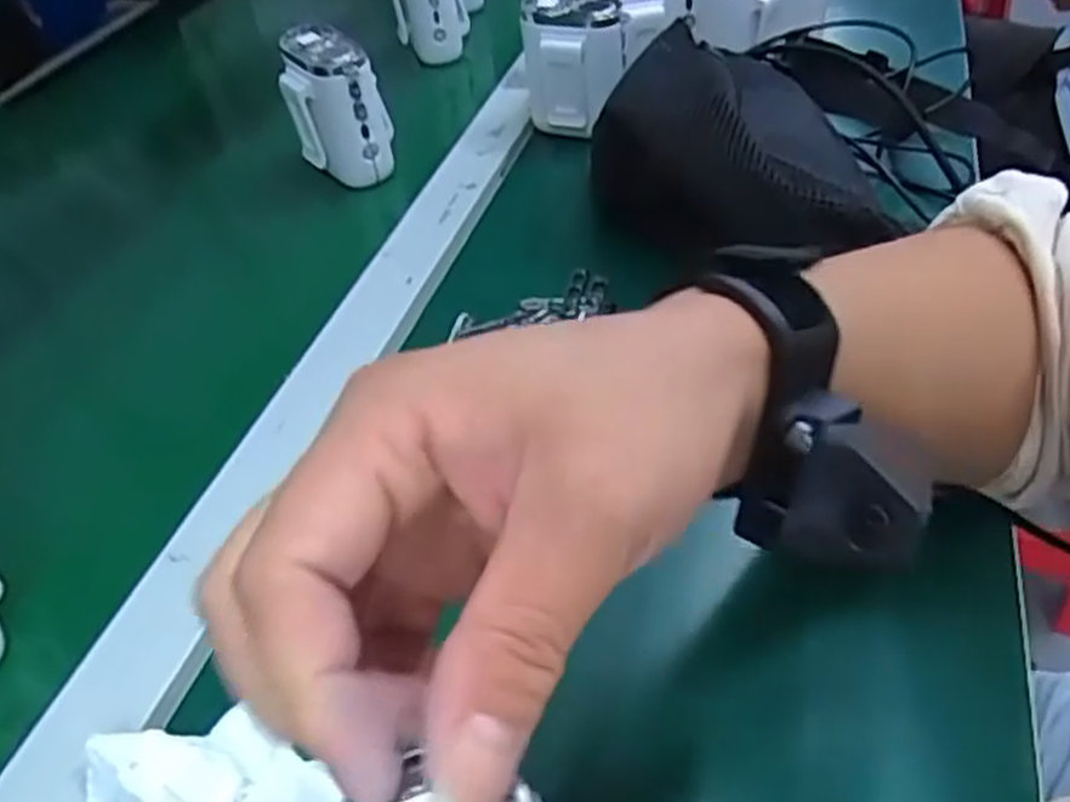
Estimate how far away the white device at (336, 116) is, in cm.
55.2
